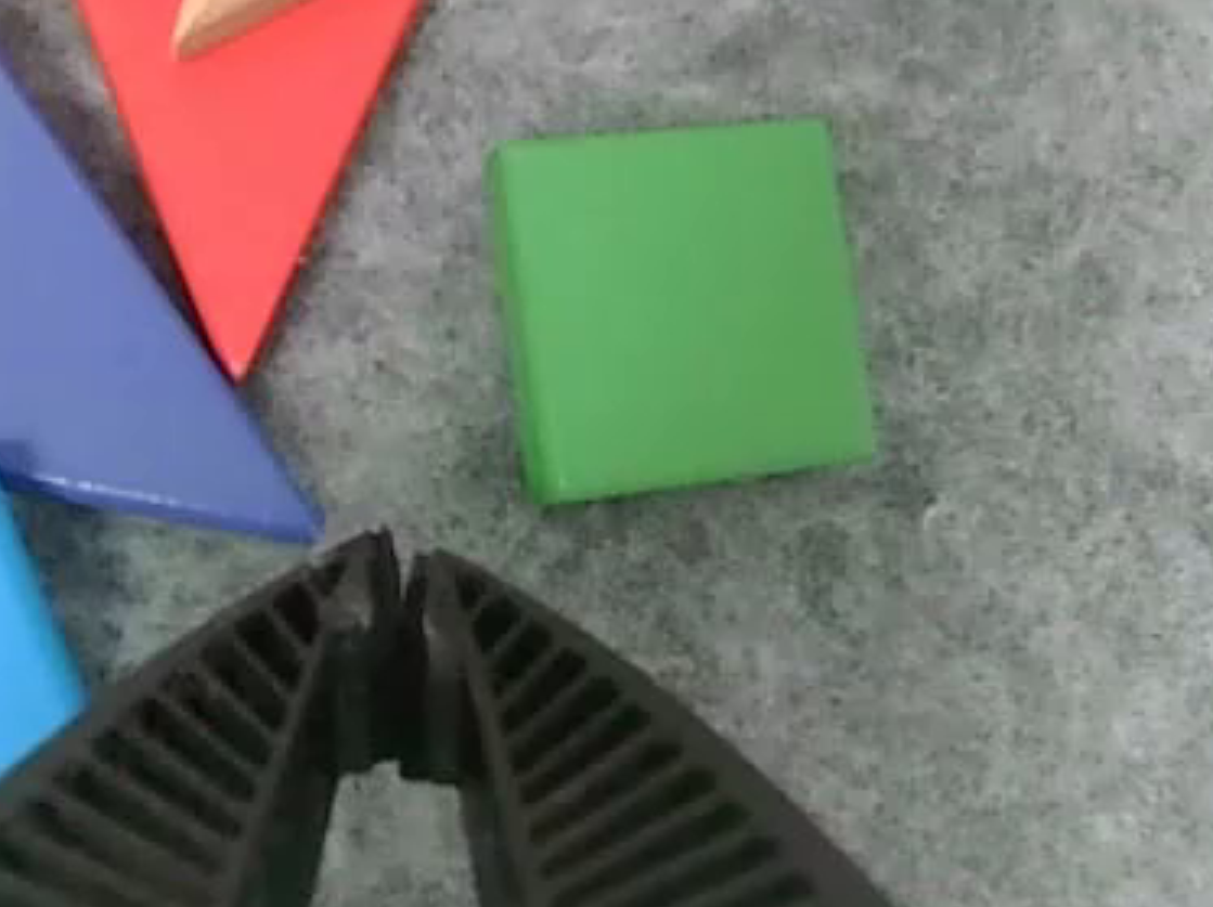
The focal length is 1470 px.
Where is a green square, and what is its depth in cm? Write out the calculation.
Pixel: (678, 303)
Edges: (502, 328), (856, 281)
Size in pixels = √((856 − 502)² + (328 − 281)²) = 357 px
True size ≈ 3.5 cm
Depth = focal length × true size / size in pixels = 1470 × 3.5 / 357 = 14.4 cm
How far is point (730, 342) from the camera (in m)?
0.14
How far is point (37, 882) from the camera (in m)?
0.09
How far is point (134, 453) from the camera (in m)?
0.13
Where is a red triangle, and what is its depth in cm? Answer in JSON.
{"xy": [258, 105], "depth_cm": 14.0}
